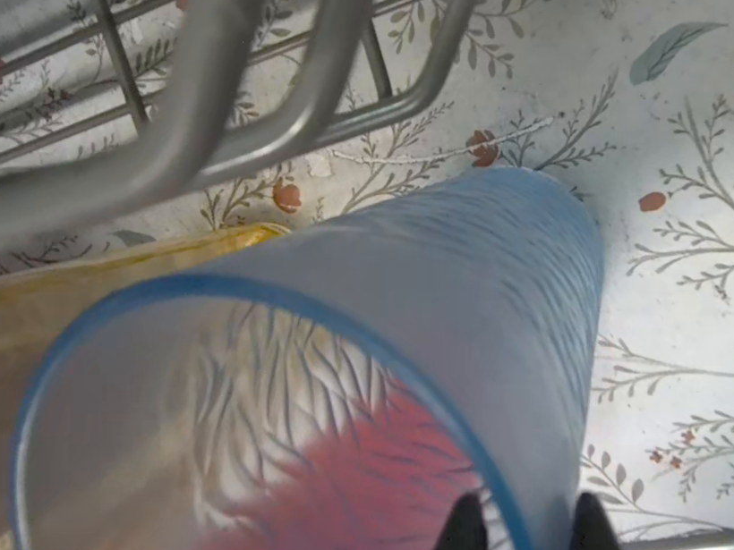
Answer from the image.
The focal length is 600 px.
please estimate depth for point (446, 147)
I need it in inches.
around 8.3 in
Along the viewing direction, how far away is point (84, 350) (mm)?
around 102 mm
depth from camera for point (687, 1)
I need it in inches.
around 6.2 in
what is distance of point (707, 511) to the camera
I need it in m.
around 0.202 m
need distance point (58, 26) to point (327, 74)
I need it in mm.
around 243 mm
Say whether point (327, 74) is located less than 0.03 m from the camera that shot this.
no
